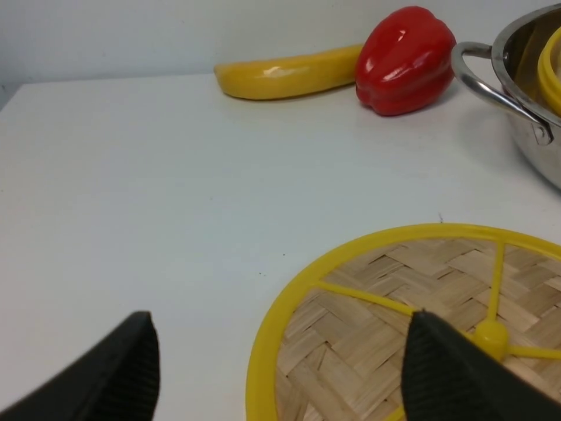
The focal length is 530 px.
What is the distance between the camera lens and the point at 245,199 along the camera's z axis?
365 mm

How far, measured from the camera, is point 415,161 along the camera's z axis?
0.385 meters

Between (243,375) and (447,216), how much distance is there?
16.4 cm

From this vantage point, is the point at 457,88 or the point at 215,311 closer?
the point at 215,311

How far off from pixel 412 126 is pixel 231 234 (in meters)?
0.183

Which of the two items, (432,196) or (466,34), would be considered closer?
(432,196)

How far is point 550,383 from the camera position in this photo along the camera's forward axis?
0.221 meters

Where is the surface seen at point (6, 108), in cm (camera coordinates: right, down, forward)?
(-25.0, -9.3, 48.2)

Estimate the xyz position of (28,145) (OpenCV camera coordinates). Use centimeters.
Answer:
(-20.6, -5.3, 43.2)

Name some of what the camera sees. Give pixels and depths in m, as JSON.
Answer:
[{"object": "lid", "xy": [421, 275], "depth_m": 0.278}]

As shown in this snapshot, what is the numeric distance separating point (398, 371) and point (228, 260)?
0.126 m

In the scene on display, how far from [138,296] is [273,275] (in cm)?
7.8

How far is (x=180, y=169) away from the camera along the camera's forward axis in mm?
401

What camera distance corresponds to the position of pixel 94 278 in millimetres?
313

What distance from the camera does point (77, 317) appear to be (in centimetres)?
28.9

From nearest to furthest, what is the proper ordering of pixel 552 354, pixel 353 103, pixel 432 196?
pixel 552 354
pixel 432 196
pixel 353 103

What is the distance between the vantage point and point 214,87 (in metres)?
0.511

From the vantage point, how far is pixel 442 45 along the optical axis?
413 millimetres
